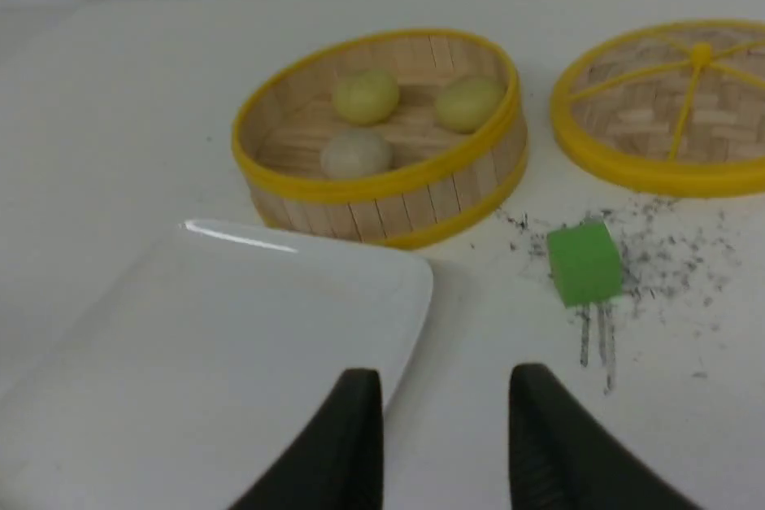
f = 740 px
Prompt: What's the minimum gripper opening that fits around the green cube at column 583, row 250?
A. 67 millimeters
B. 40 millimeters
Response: B. 40 millimeters

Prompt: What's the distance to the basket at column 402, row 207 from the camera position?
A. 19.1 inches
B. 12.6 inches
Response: A. 19.1 inches

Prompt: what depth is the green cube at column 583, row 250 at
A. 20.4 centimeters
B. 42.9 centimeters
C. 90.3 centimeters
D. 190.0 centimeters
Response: B. 42.9 centimeters

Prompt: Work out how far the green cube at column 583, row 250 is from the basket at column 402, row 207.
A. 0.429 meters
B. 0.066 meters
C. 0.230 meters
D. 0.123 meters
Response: D. 0.123 meters

